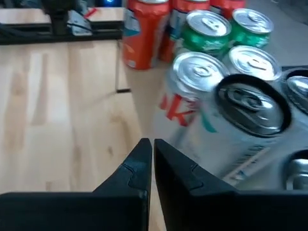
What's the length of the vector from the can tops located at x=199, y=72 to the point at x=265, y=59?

8.5 cm.

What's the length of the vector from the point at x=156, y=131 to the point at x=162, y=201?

17.6 cm.

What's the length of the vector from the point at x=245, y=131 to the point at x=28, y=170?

39.1 cm.

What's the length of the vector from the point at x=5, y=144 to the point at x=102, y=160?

19.9 cm.

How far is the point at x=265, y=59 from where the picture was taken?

23.9 cm.

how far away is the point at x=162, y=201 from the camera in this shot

9.0 cm.

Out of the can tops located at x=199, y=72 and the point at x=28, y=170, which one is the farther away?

The point at x=28, y=170.

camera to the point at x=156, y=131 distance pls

26.5 cm.

